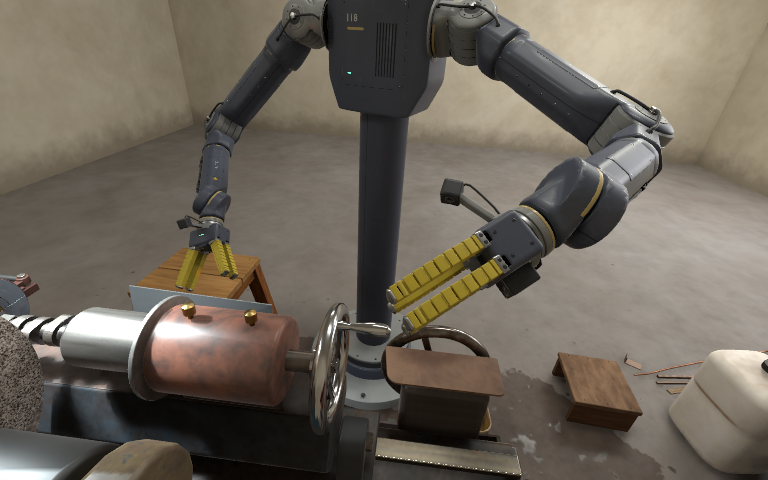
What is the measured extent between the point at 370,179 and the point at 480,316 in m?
1.11

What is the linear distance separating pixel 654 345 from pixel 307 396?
1.97 meters

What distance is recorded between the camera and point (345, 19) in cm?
89.4

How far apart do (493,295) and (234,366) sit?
184.4cm

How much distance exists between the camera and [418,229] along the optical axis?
8.762 ft

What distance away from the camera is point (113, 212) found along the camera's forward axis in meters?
2.64

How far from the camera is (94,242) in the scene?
7.458 ft

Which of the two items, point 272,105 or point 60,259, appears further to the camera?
point 272,105

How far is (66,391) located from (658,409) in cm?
187.9

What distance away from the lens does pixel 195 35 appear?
455.8 cm

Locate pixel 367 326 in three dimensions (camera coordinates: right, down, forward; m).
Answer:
(-0.017, 0.090, 0.365)

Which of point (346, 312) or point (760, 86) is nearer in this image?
point (346, 312)

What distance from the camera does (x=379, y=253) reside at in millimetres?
1228

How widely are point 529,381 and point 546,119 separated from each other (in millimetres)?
4120

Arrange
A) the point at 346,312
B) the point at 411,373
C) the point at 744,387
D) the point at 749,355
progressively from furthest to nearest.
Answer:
the point at 749,355 → the point at 744,387 → the point at 411,373 → the point at 346,312

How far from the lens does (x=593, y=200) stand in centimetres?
36.1

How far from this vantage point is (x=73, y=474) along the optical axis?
254 mm

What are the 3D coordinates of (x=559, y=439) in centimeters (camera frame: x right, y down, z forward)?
(64.9, 73.8, 129.4)

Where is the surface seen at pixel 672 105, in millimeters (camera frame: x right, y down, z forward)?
(3638, -1696, 4411)

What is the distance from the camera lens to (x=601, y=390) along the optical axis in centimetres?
134.2

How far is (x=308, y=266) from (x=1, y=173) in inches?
108.08

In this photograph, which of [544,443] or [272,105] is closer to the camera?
[544,443]

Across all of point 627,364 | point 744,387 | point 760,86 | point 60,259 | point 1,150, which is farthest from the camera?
point 760,86
